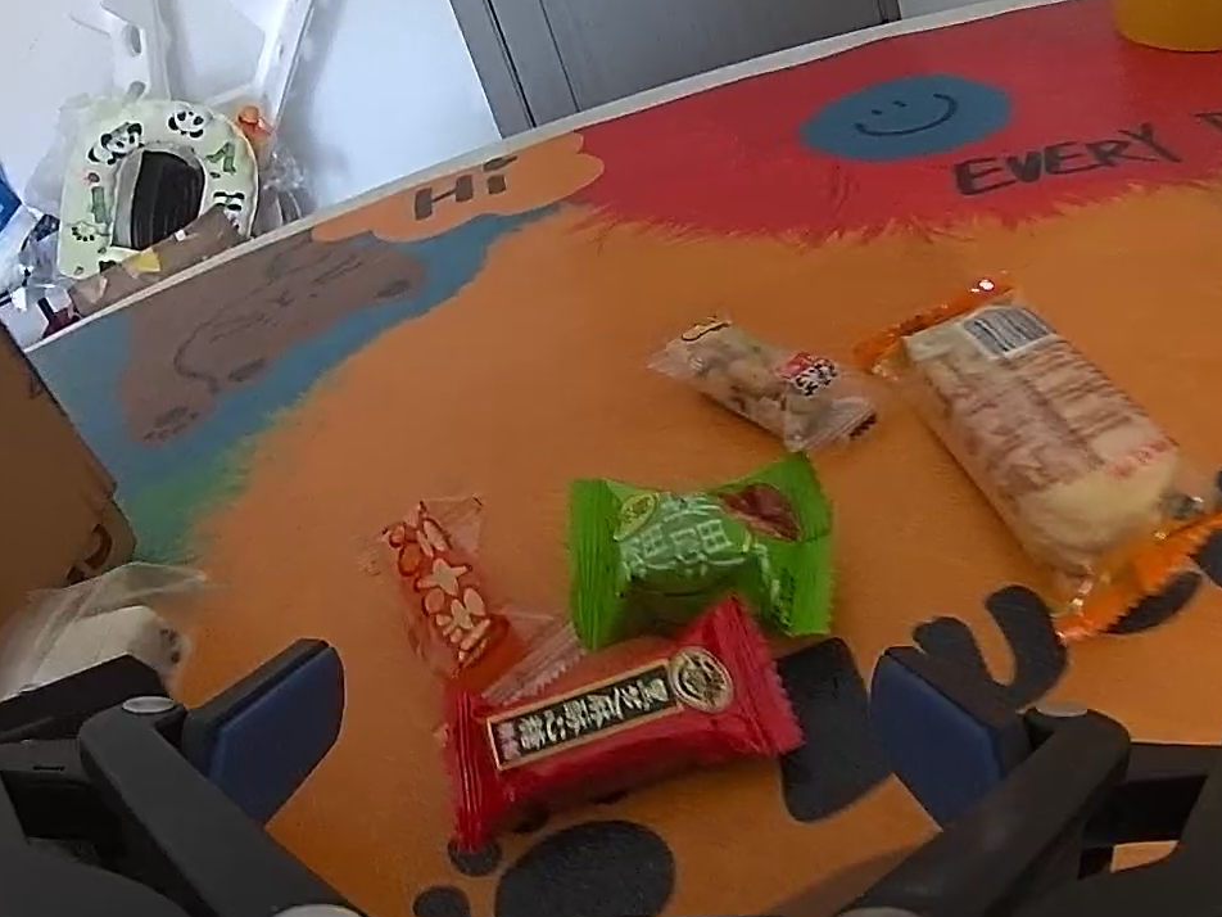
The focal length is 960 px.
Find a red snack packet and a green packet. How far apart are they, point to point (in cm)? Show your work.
Red snack packet: pixel (648, 712), depth ≈ 17.7 cm
Green packet: pixel (655, 555), depth ≈ 20.1 cm
Offset in the image plane ≈ 2.7 cm
Depth offset = 20.1 − 17.7 = 2.4 cm
Distance = √(offset in the image plane² + depth offset²) = √(2.7² + 2.4²) = 3.6 cm
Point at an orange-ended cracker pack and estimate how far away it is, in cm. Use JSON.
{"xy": [1076, 468], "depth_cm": 18.5}
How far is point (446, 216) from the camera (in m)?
0.455
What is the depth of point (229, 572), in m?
0.285
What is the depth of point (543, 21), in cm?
176.5
